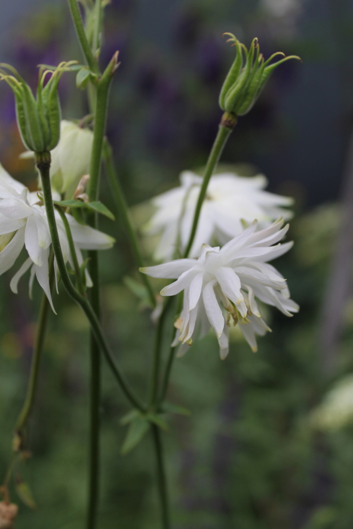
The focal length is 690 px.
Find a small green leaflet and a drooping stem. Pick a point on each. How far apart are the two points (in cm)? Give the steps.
Small green leaflet: pixel (87, 206), depth ≈ 20.8 cm
Drooping stem: pixel (70, 287), depth ≈ 19.6 cm
Offset in the image plane ≈ 2.4 cm
Depth offset = 20.8 - 19.6 = 1.2 cm
Straight-line distance = sqrt(offset in the image plane^2 + depth offset^2) = sqrt(2.4^2 + 1.2^2) = 2.7 cm
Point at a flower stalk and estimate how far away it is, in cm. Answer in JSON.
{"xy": [36, 355], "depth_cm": 22.8}
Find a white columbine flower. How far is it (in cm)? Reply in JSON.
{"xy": [229, 285], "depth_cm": 20.3}
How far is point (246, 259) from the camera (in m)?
0.206
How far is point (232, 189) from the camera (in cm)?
28.8
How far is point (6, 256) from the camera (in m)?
0.203
